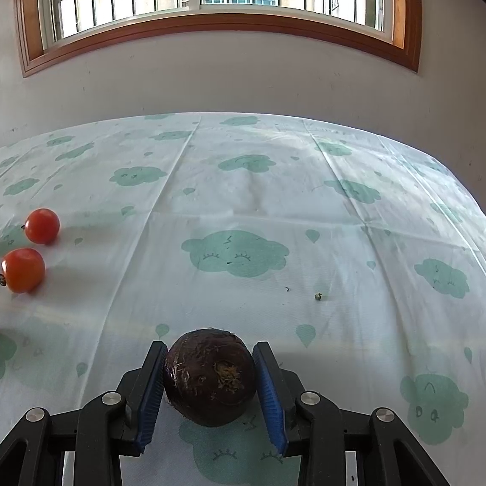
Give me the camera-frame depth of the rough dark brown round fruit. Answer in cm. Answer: ~9 centimeters
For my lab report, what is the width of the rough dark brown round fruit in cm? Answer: ~4 centimeters
